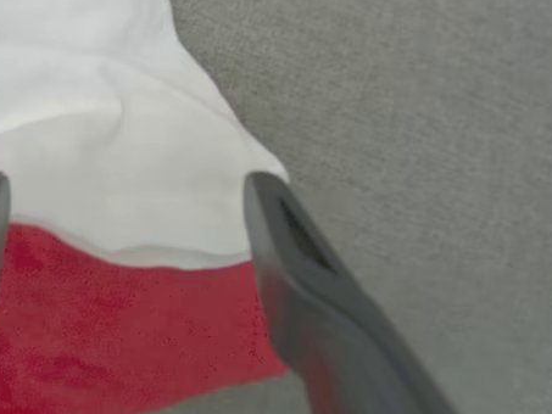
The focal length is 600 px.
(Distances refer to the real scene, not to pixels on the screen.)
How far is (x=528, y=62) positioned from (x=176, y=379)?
16.9 centimetres

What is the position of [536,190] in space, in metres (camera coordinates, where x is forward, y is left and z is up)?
(0.242, -0.091, 0.007)

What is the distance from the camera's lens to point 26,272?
0.16 meters

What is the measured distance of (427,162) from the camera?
22.5 centimetres

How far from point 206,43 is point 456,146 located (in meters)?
0.10

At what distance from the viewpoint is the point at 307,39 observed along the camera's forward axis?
207 millimetres

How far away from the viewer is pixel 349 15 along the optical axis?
8.36 inches

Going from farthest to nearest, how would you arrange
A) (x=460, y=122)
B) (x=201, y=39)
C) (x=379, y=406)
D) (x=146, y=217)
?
(x=460, y=122)
(x=201, y=39)
(x=146, y=217)
(x=379, y=406)

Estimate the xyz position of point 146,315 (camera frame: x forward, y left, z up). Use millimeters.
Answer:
(176, 38, -33)

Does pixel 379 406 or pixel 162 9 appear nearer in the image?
pixel 379 406

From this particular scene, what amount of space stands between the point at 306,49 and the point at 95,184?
91 mm

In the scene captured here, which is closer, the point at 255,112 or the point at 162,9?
the point at 162,9

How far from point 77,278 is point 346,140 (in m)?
0.10

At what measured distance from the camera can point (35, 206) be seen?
0.15 m

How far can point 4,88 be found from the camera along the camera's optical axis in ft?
0.47

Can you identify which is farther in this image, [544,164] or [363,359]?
[544,164]

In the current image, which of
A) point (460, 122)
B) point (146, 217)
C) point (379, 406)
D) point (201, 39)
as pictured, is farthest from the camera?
point (460, 122)

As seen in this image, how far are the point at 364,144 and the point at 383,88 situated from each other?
21 mm

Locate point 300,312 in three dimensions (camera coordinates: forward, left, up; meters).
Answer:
(0.086, -0.003, -0.014)

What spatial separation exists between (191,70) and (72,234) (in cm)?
6.2

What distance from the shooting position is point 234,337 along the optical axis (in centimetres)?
19.1

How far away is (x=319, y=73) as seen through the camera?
209mm

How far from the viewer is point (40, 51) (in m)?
0.15
